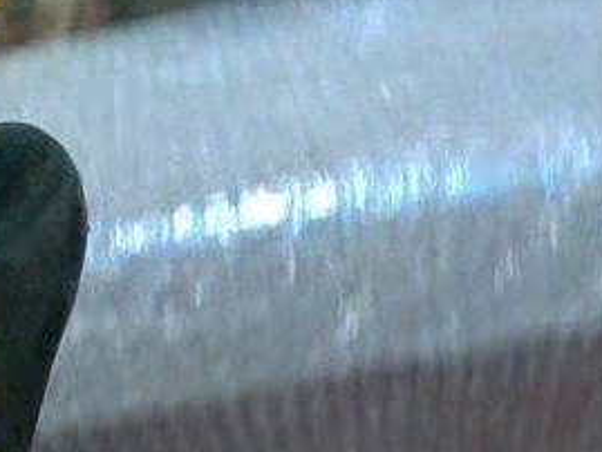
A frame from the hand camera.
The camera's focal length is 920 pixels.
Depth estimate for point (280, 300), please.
About 29.4 centimeters
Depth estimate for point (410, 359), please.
About 30.6 centimeters
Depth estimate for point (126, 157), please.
About 31.4 centimeters
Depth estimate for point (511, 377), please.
About 32.6 centimeters
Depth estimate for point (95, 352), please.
About 29.0 centimeters
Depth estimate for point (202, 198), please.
About 29.2 centimeters
